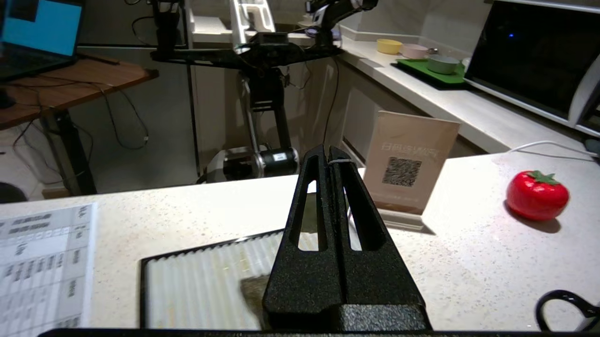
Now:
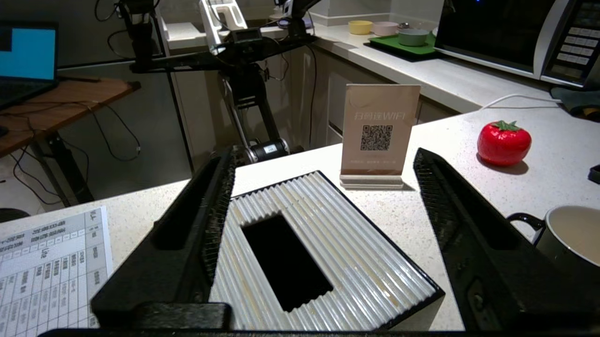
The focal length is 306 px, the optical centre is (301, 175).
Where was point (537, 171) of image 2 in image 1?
[571, 231]
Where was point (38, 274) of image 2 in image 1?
[7, 275]
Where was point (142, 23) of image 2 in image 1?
[169, 12]
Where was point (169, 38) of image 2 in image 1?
[195, 31]
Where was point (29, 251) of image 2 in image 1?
[3, 244]
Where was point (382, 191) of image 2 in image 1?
[400, 231]
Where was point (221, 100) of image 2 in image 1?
[237, 100]
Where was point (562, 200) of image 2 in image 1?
[598, 271]
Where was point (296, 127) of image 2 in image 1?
[308, 136]
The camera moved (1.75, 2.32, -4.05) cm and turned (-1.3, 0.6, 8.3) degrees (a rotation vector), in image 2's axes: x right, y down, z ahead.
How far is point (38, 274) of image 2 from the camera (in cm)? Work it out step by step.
Match in image 1: (7, 275)
Lens distortion: small
Corrected for the turn = (7, 275) rotated by (1.3, -0.6, -8.3) degrees = (21, 310)
Shift in y = 310 − 274 = 36 px
Pixels from centre = 310 − 175 = 135 px
Depth = (focal length × move down − pixels from centre × move ahead) ÷ shift = (306 × 2.32 − 135 × (-4.05)) ÷ 36 = (709.92 − (-546.75)) ÷ 36 = 1256.67 ÷ 36 = 34.9 cm
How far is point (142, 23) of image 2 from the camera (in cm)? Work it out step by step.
Match in image 1: (169, 12)
Lens distortion: small
Corrected for the turn = (169, 12) rotated by (1.3, -0.6, -8.3) degrees = (141, 24)
Shift in x = 141 − 142 = -1 px, too small to triangulate
Depth ≈ 102.9 cm
